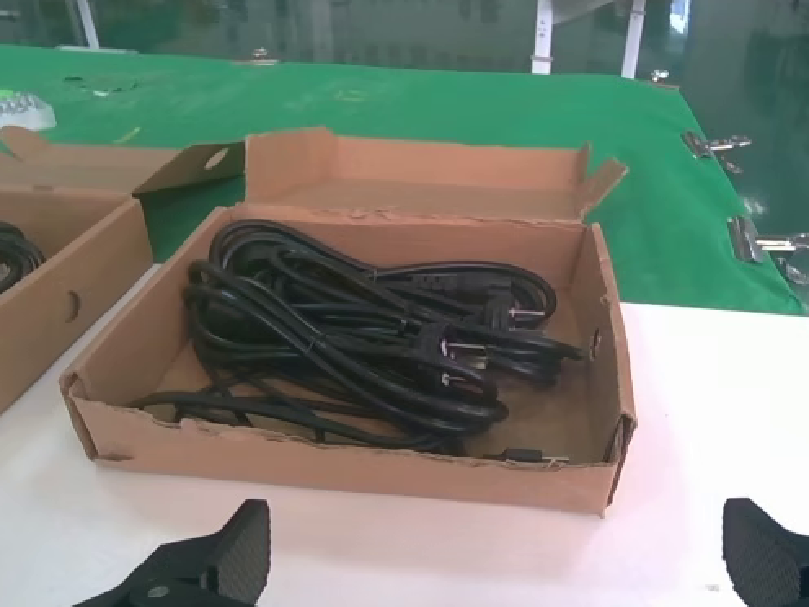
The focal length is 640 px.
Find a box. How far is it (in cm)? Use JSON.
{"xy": [361, 183], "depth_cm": 57.7}
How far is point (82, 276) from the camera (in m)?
0.375
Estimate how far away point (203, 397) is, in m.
0.310
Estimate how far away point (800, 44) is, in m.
3.681
